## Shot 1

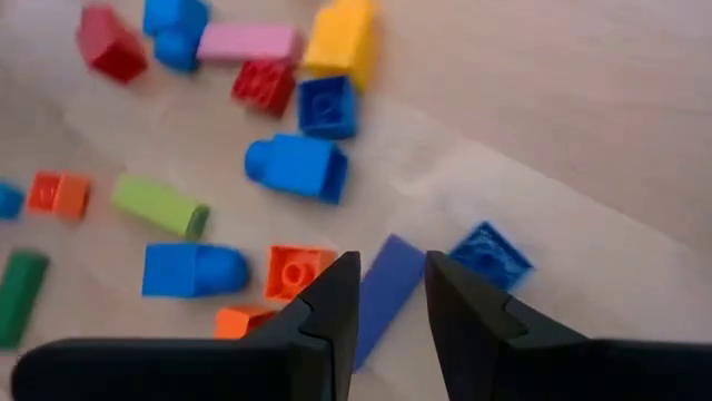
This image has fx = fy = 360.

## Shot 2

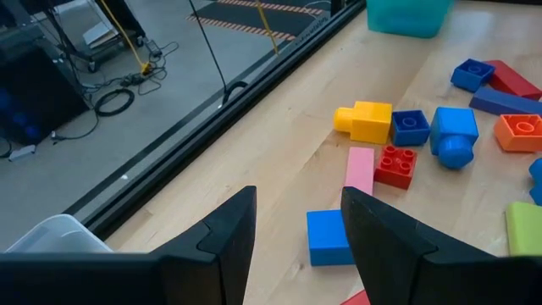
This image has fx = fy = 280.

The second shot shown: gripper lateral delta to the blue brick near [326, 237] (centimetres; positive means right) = 2.8
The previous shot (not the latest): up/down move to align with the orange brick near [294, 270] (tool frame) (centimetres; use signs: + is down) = 5.3
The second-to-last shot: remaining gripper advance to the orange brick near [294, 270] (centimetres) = 8.2
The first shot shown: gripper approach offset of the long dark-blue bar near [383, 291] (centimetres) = 6.6
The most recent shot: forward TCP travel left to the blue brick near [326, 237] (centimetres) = 6.9
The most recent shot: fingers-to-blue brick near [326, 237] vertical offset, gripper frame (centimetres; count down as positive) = 6.8
